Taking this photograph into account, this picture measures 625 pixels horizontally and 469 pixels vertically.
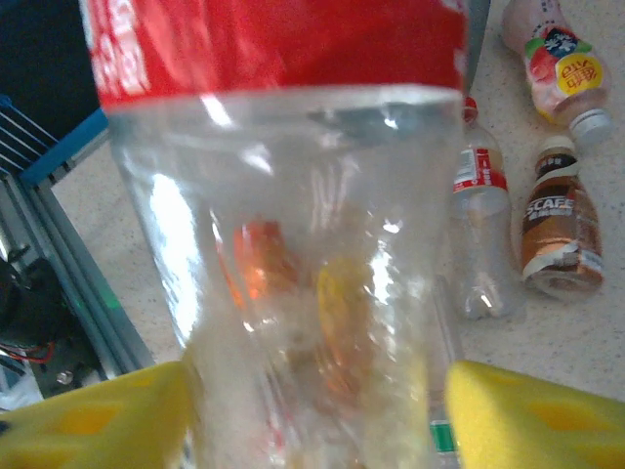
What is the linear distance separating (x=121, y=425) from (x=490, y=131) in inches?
18.34

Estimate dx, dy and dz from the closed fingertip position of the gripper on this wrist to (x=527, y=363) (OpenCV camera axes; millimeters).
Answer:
(184, 74, 236)

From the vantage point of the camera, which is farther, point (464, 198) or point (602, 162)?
point (602, 162)

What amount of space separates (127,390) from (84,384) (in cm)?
45.0

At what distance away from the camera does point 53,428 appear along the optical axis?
0.066 meters

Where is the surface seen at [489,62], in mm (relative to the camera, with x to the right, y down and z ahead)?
(221, -222, 477)

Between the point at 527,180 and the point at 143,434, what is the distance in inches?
16.85

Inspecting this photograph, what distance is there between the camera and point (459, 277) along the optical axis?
34.1cm

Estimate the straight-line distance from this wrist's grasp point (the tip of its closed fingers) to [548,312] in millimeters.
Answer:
327

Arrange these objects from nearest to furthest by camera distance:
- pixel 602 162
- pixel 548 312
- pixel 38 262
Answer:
pixel 548 312 → pixel 602 162 → pixel 38 262

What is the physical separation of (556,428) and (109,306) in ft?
1.666

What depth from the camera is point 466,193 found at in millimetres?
350

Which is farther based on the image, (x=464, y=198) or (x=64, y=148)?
(x=64, y=148)

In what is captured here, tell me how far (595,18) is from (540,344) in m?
0.412

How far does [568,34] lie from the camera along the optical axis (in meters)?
0.386

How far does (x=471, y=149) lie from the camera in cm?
36.2

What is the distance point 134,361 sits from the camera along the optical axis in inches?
17.09

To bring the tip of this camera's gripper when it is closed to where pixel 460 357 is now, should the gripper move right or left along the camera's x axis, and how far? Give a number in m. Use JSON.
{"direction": "right", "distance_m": 0.114}

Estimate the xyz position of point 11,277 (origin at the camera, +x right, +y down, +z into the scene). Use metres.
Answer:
(-0.327, 0.043, 0.408)

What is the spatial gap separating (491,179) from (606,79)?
15.5 cm

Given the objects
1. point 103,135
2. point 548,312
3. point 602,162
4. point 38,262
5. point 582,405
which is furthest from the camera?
point 103,135

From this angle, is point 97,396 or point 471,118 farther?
point 471,118

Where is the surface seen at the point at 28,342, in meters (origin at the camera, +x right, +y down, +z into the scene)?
(-0.326, 0.119, 0.433)

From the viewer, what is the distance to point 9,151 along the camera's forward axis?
62.0 centimetres

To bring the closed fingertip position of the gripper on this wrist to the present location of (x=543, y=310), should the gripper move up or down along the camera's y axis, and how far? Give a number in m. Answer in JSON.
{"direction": "down", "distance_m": 0.030}

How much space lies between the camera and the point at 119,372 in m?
0.431

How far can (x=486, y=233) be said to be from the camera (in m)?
0.340
